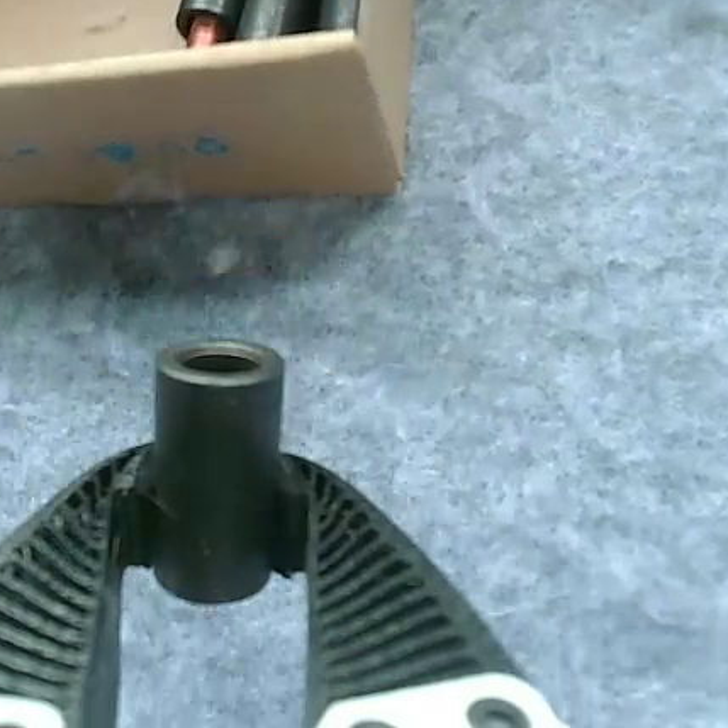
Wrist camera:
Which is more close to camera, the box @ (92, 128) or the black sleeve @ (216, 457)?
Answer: I'd say the black sleeve.
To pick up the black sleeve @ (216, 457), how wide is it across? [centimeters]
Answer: Close to 2.1 cm.
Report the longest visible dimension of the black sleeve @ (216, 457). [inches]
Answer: 1.4 in, roughly.
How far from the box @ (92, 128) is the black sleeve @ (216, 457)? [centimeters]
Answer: ~8.9 cm
